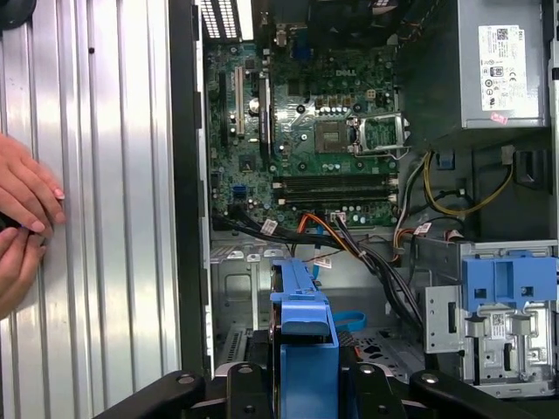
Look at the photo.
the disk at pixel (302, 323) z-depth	13cm
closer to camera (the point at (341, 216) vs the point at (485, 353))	the point at (485, 353)
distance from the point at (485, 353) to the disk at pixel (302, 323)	28cm
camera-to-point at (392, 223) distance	46cm
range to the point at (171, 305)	47cm
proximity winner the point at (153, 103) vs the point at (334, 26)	the point at (334, 26)
